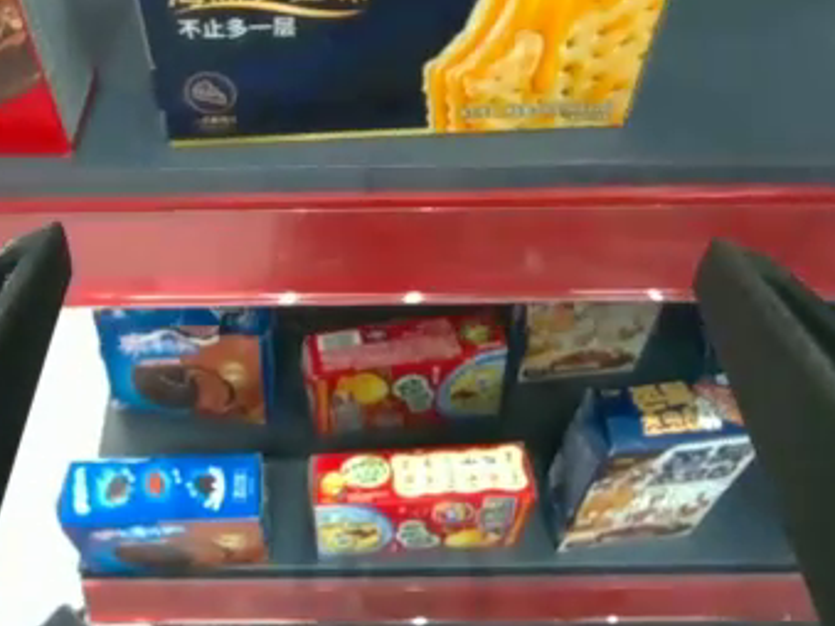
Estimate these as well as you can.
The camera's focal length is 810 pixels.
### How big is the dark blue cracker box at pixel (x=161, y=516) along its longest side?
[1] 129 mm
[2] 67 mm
1

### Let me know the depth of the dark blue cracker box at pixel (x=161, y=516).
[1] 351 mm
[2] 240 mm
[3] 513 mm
3

